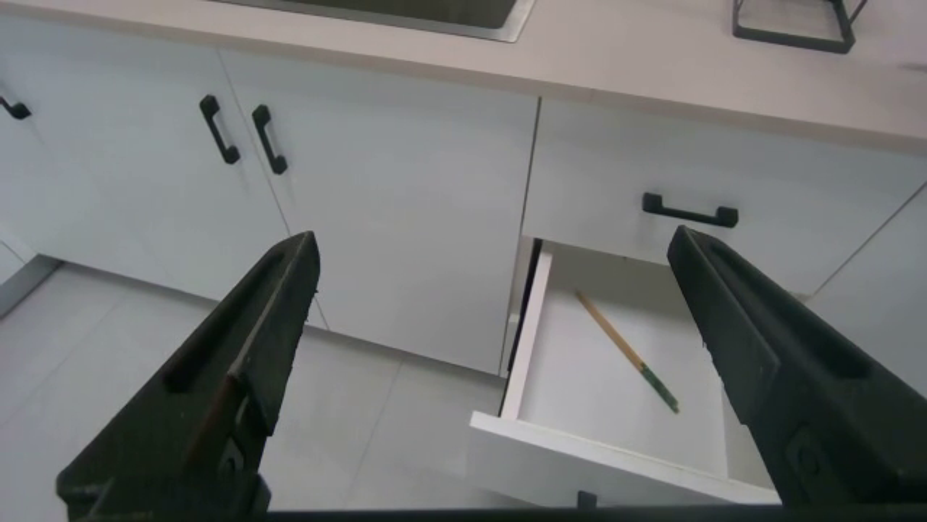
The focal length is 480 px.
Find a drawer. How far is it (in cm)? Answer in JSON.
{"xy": [816, 193], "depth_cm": 49.2}
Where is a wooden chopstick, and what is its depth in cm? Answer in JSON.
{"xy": [613, 334], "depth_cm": 76.9}
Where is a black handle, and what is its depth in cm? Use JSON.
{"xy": [726, 218], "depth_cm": 53.3}
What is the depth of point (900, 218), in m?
0.485
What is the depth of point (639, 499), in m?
0.505
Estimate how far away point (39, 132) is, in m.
0.806
